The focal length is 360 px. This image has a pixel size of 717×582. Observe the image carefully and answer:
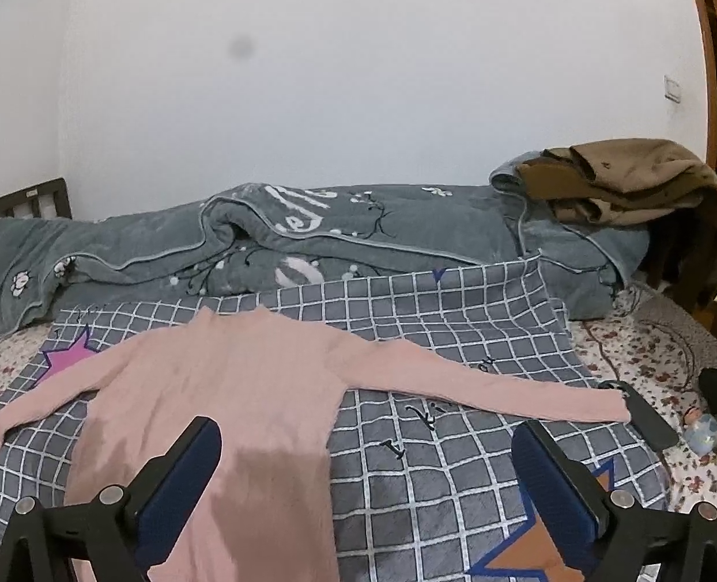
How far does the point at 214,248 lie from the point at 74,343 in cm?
34.9

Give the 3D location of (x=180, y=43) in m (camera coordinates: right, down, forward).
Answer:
(-0.556, -0.794, 0.814)

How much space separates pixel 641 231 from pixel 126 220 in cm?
124.3

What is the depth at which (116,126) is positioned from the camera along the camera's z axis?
0.915 meters

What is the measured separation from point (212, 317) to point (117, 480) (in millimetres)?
356

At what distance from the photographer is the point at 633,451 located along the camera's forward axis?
0.284 metres

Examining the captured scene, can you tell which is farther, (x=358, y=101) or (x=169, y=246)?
(x=358, y=101)

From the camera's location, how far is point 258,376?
0.460 meters

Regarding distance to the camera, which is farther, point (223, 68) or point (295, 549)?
point (223, 68)

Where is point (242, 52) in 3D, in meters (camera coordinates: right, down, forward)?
(-0.341, -0.716, 0.840)

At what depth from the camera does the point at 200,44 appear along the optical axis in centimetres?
82.1

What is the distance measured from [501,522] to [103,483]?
40.8 cm

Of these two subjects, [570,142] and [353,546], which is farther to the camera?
[570,142]

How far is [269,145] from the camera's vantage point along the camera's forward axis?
95.7cm

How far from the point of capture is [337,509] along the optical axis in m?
0.277

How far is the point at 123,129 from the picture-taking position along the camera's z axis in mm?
921

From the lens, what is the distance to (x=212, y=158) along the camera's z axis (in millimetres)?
974

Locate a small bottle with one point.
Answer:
(704,430)
